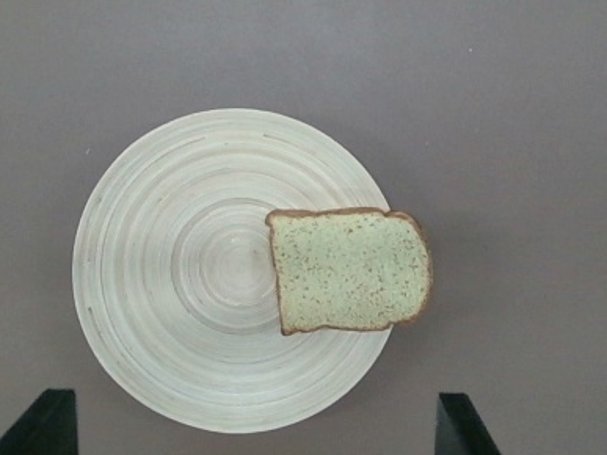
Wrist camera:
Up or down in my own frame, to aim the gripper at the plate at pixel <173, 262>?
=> down
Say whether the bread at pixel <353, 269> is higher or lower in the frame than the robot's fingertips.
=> higher
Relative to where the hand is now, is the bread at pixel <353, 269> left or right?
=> right
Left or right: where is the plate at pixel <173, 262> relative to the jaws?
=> left
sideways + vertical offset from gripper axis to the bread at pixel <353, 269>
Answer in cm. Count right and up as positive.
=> (5.9, -5.3)
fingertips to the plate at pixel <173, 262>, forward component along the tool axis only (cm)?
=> 40.5
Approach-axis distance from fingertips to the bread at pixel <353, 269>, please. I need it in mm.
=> 370
